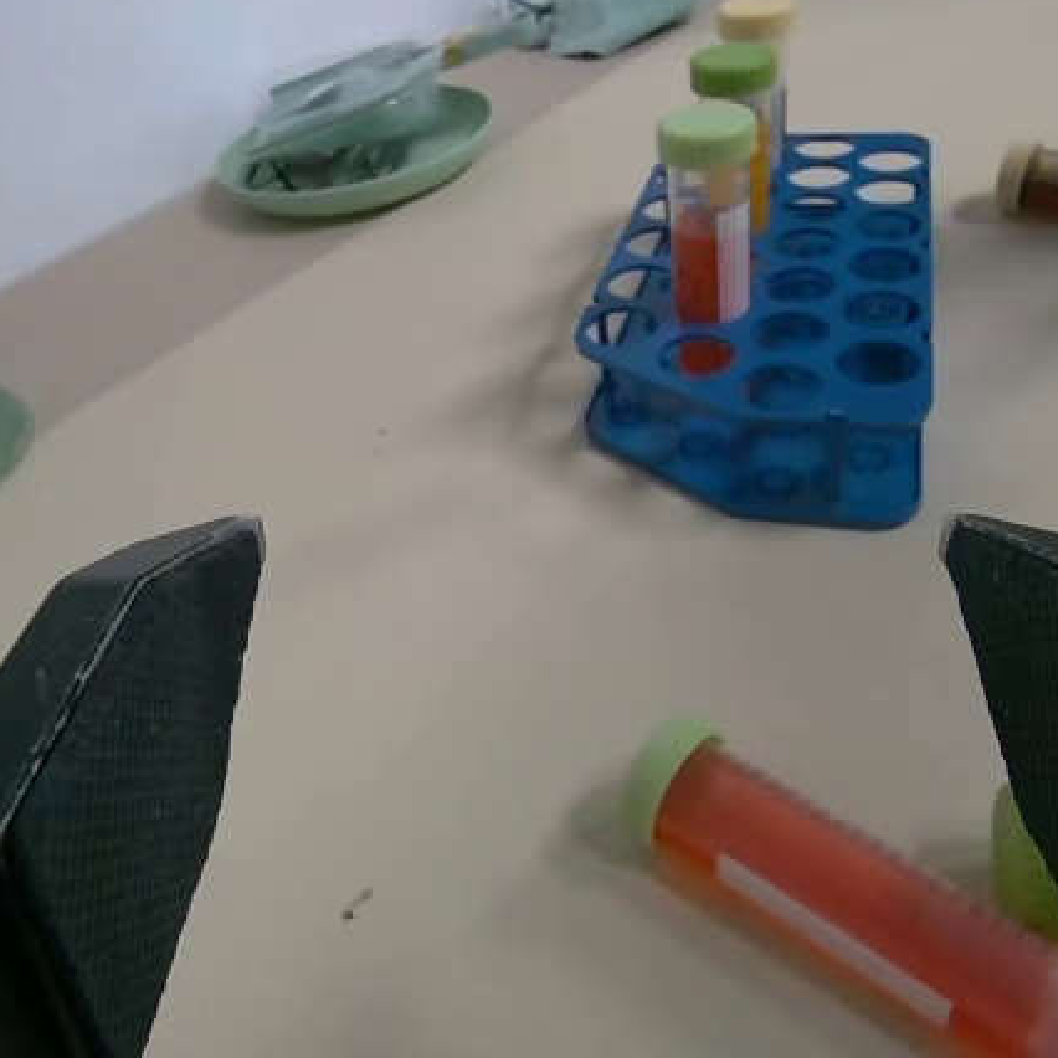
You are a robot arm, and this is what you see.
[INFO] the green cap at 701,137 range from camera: 32 cm
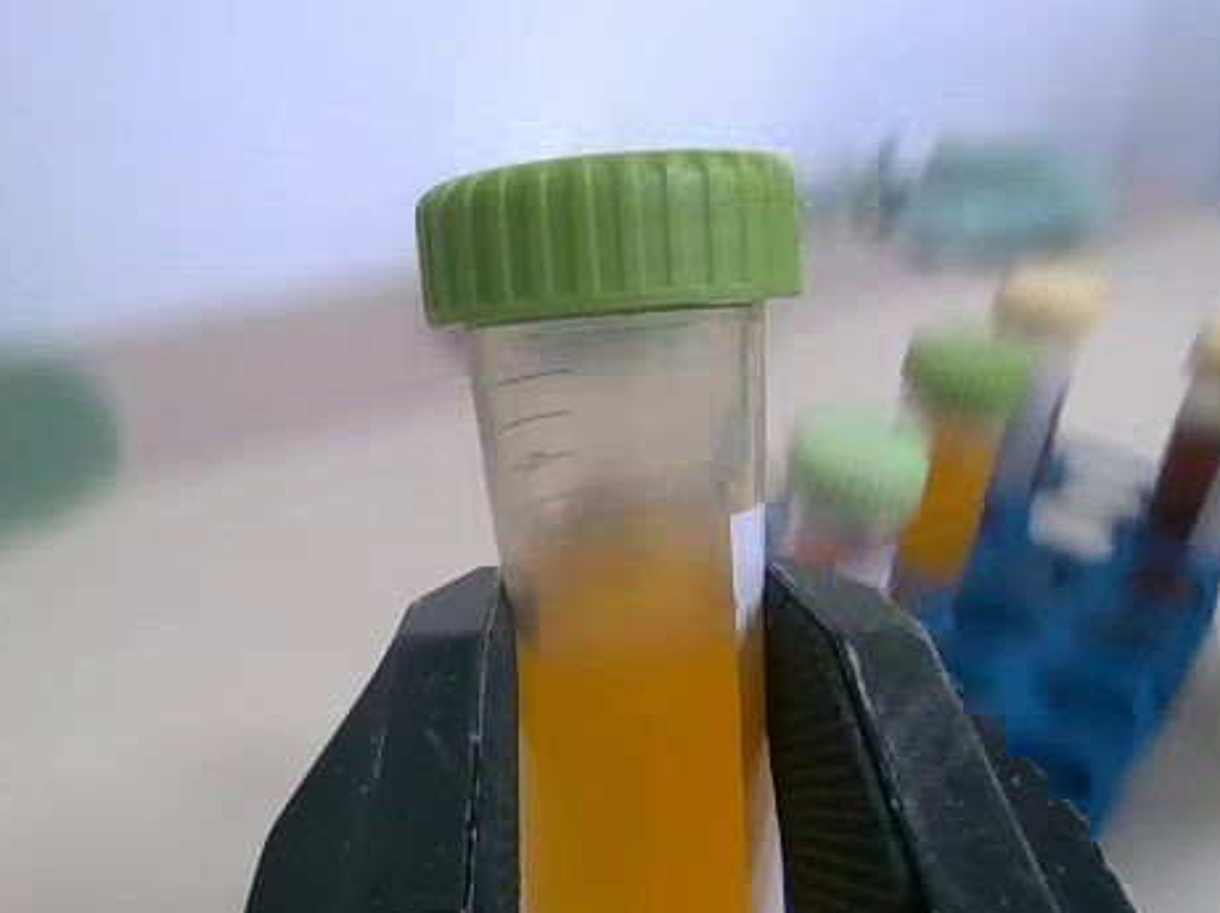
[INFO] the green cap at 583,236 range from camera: 8 cm
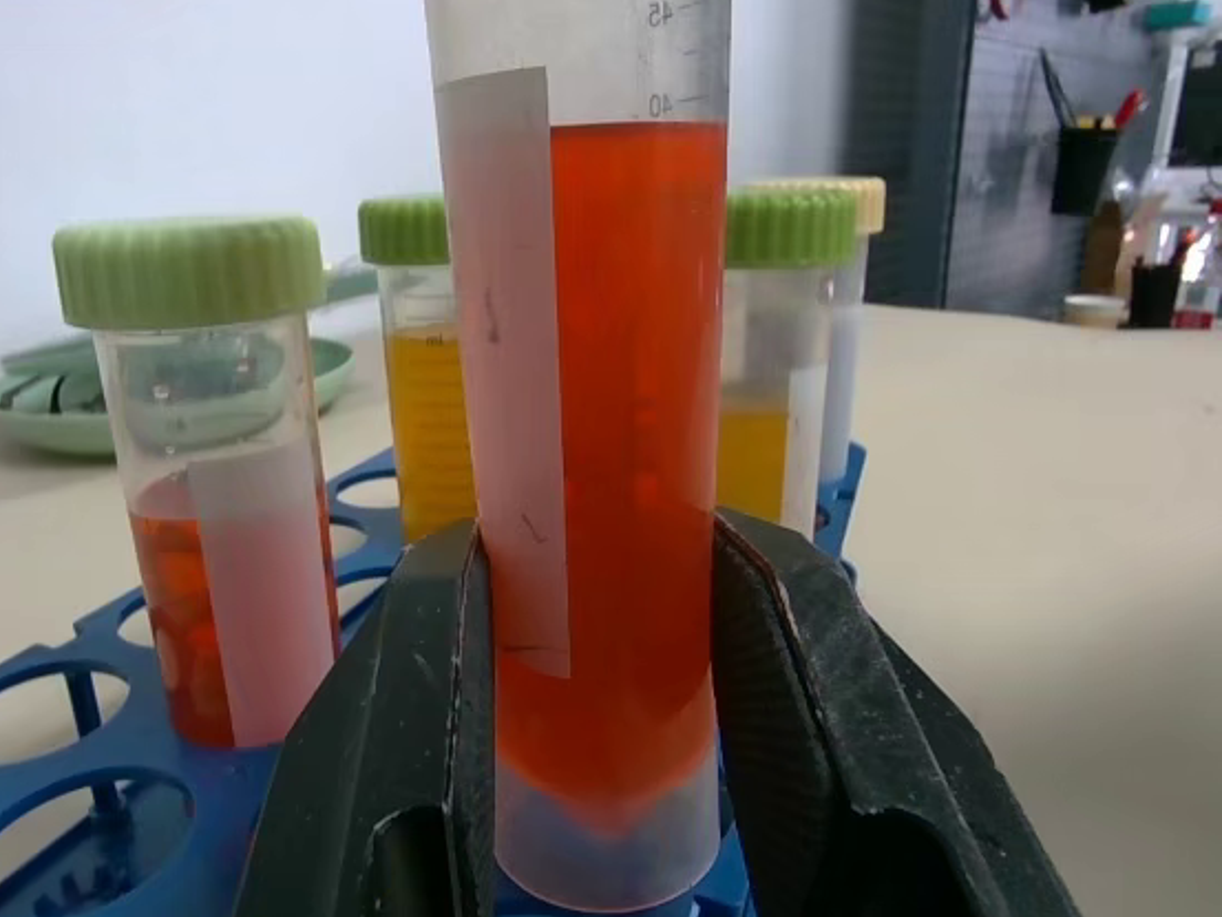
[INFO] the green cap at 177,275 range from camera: 11 cm
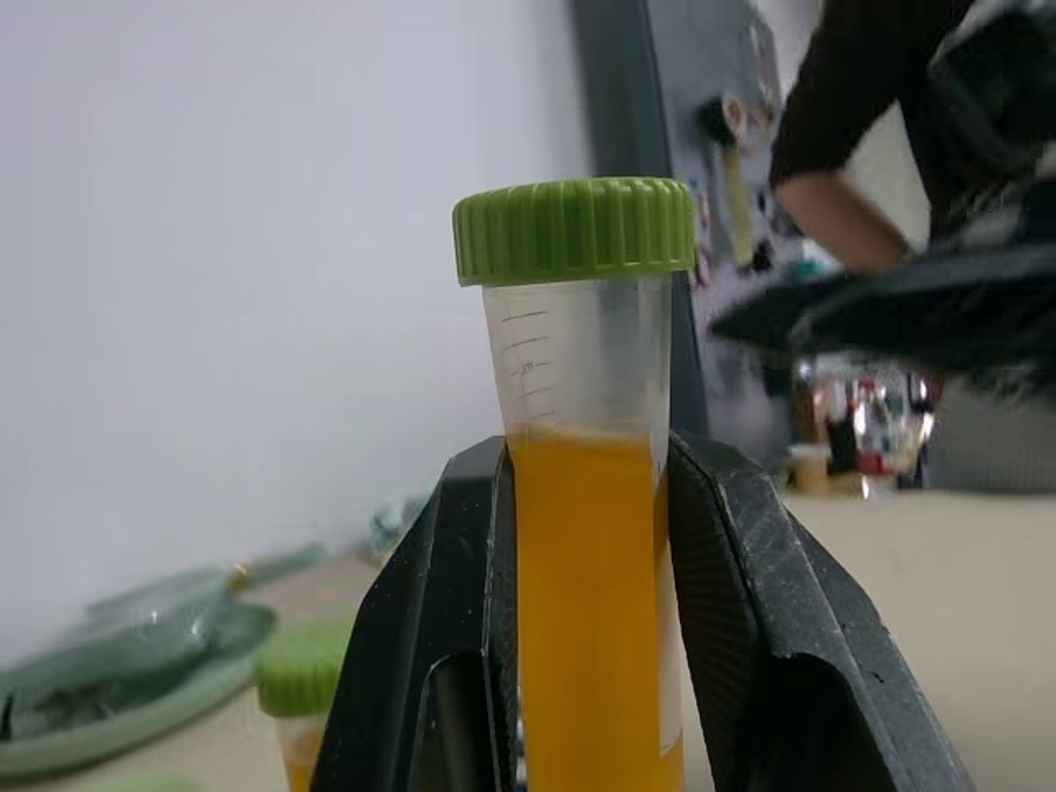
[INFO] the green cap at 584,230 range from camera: 8 cm
